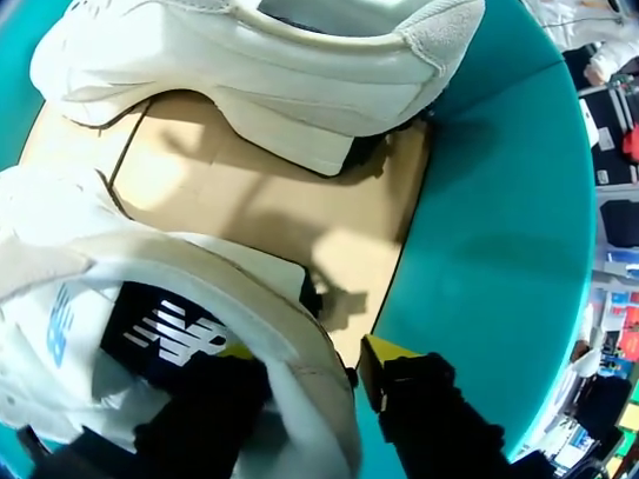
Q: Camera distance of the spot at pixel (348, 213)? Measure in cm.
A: Looks like 16.5 centimeters.
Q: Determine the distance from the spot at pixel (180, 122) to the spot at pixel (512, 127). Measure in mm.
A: Looks like 207 millimeters.
